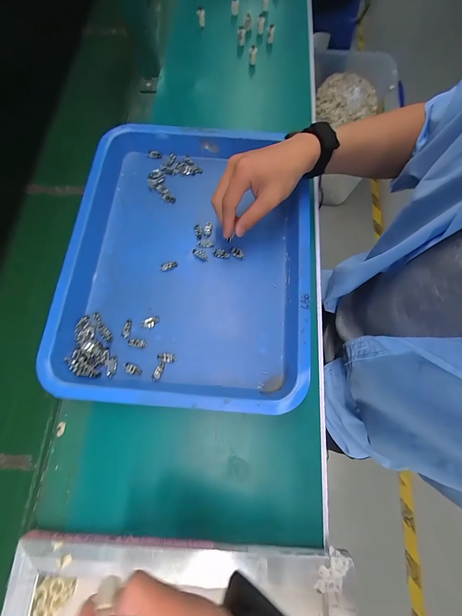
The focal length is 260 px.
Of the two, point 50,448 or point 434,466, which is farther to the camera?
point 50,448

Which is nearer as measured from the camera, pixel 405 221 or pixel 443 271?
pixel 443 271

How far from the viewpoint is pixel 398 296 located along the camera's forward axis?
0.965 feet

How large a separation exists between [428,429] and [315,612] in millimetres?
242

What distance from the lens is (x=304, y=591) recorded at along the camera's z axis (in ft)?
0.955

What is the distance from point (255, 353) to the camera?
36.9 cm

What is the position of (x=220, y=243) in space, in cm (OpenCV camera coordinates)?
(-1.6, -9.9, 39.6)

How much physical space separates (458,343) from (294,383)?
168 millimetres

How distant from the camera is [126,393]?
1.015 feet

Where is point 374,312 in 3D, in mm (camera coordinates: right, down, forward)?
(200, 7, 359)

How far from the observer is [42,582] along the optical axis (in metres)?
0.271

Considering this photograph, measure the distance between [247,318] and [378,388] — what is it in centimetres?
18.6

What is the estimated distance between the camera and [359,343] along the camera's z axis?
0.339m

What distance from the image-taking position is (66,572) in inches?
10.82

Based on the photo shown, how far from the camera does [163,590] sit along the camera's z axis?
0.634 ft

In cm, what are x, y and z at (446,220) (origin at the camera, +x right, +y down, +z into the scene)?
(19.4, -7.9, 23.2)

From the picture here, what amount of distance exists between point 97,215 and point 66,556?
453 millimetres

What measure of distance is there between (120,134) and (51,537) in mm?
556

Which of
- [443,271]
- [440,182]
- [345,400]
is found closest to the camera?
[443,271]

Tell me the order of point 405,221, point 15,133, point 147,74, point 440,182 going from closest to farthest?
point 440,182
point 405,221
point 147,74
point 15,133

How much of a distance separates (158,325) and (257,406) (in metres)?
0.173

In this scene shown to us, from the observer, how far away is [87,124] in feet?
2.294

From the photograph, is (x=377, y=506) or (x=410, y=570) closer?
(x=410, y=570)
